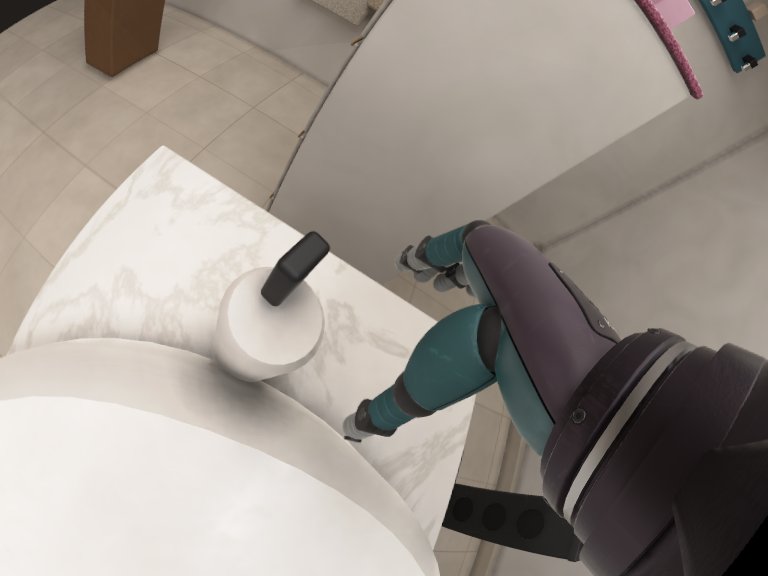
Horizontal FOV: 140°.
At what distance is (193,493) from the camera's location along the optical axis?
5.71 inches

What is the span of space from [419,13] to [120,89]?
1.596 metres

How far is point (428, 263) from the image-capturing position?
7.12 inches

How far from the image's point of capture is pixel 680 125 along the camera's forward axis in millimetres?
1041

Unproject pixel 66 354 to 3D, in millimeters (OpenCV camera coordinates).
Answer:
(-236, 49, 143)

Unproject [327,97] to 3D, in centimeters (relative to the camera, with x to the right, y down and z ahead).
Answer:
(-12.3, -41.5, 58.9)

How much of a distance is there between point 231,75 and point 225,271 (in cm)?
168.3

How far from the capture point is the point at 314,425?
0.243m

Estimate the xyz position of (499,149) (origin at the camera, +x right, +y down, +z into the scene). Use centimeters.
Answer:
(22.7, -27.3, 54.7)

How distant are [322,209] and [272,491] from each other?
780 mm

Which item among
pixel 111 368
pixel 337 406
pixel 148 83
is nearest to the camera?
pixel 111 368

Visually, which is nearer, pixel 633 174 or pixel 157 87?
pixel 157 87

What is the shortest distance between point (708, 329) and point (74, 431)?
1.851m

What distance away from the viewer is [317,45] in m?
1.459

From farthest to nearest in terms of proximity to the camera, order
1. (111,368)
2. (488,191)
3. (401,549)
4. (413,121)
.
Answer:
(488,191), (413,121), (401,549), (111,368)

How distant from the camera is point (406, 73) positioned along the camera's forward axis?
476 mm

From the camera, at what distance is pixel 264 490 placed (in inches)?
6.73

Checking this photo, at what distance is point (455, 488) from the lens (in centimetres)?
62.4

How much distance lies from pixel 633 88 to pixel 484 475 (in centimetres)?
169.9

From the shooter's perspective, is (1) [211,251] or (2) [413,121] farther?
(2) [413,121]

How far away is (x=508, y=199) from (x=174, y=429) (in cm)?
69.5

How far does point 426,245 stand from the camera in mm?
175

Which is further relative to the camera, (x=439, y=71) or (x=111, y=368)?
(x=439, y=71)
